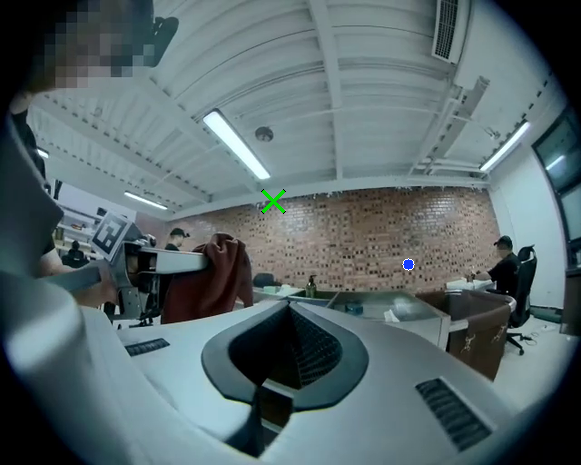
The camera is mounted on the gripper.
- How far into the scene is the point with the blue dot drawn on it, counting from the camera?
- The distance from the camera to the point with the blue dot drawn on it comes out to 2.17 m.
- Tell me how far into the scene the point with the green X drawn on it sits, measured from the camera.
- The point with the green X drawn on it is at a depth of 3.55 m.
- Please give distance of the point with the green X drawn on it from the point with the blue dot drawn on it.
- Straight-line distance, the point with the green X drawn on it to the point with the blue dot drawn on it: 3.43 m.
